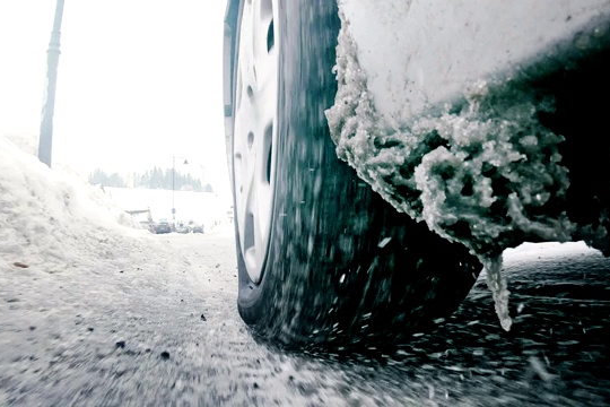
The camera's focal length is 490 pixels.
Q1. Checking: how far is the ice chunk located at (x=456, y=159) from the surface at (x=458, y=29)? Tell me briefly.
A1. Best guess: 106 millimeters.

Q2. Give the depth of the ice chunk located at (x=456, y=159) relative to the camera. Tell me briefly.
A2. 401 millimeters, roughly.

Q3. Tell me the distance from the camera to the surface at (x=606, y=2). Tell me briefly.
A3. Roughly 391 millimeters.

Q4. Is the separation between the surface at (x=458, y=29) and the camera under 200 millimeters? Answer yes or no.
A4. No.

